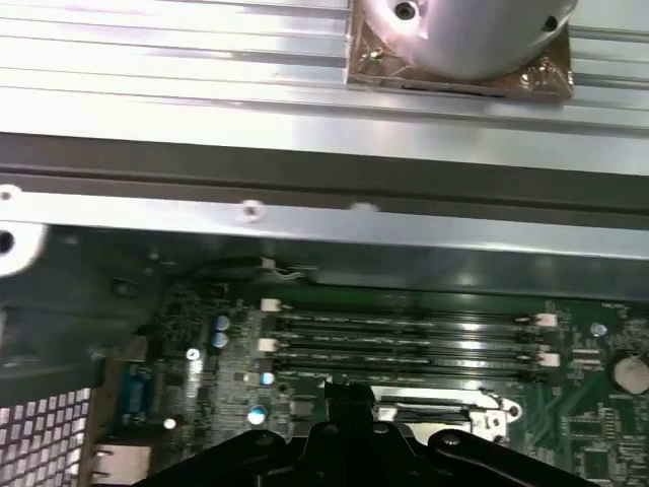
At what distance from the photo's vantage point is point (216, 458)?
0.10 meters

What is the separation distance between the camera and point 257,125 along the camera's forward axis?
0.863 feet

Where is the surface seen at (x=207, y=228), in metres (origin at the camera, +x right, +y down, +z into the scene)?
(-0.024, -0.004, 0.084)

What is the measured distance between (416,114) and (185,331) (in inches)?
7.89

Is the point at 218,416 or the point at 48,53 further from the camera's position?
the point at 48,53

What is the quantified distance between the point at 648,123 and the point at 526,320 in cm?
17.9

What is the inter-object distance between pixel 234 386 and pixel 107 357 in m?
0.07

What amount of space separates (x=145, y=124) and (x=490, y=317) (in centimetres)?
24.6

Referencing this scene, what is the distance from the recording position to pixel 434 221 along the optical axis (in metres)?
0.09

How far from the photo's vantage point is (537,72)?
277 millimetres

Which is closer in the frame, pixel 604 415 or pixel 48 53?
pixel 604 415

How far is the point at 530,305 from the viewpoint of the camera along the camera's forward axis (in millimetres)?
234

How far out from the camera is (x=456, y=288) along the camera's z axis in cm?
22.2

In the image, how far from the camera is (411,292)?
0.23 metres

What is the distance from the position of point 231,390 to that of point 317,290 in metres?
0.07

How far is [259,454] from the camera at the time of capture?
0.10m

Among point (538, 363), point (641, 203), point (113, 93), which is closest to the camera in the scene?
point (641, 203)

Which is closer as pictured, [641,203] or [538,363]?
[641,203]

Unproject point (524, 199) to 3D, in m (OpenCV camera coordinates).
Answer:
(0.043, -0.011, 0.086)

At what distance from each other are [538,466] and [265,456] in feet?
0.22

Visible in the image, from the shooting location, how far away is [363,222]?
84 millimetres

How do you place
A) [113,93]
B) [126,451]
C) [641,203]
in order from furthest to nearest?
[113,93] → [126,451] → [641,203]

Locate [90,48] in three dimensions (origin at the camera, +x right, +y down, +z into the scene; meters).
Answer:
(-0.159, -0.138, 0.272)
